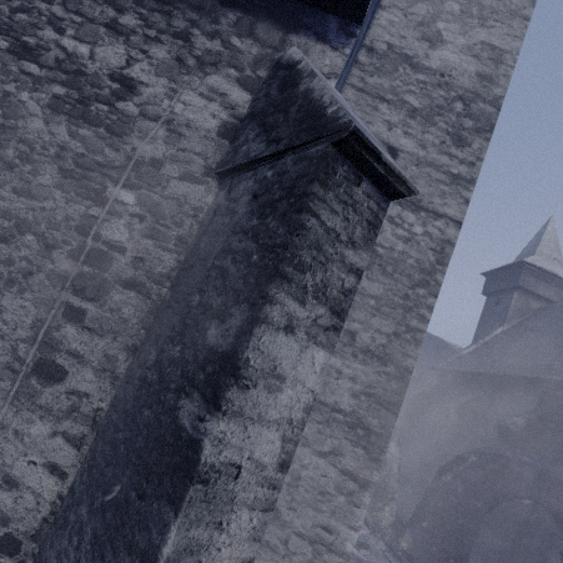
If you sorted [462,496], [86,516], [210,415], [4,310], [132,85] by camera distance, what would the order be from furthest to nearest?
[462,496], [132,85], [4,310], [86,516], [210,415]

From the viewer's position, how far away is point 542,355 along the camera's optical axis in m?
18.9

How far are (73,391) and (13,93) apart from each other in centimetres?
285

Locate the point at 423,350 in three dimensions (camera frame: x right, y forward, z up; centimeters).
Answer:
(1220, 3614, -582)

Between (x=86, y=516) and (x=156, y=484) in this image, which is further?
(x=86, y=516)

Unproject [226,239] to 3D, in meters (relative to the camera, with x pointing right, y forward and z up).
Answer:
(-0.40, 2.85, 0.31)

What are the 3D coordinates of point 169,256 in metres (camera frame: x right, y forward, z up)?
(-0.99, 3.42, 0.23)

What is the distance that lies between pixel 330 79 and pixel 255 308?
9.20ft

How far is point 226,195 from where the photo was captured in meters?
3.31

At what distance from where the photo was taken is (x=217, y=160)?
11.9 feet

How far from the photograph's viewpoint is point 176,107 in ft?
12.0

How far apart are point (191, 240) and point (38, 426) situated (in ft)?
6.30

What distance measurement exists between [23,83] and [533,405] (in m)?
19.5

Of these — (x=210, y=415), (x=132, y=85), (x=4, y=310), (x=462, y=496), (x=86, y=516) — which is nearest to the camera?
(x=210, y=415)

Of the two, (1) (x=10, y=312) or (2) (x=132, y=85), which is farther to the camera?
(2) (x=132, y=85)

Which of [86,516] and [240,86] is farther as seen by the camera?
[240,86]

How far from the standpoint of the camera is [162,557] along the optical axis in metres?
1.90

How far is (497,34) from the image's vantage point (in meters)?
6.99

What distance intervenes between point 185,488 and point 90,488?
4.07 ft

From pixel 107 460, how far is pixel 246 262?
1709mm

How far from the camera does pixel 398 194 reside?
102 inches

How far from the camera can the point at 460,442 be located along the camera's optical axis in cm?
2003

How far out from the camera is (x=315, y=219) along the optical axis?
7.46ft
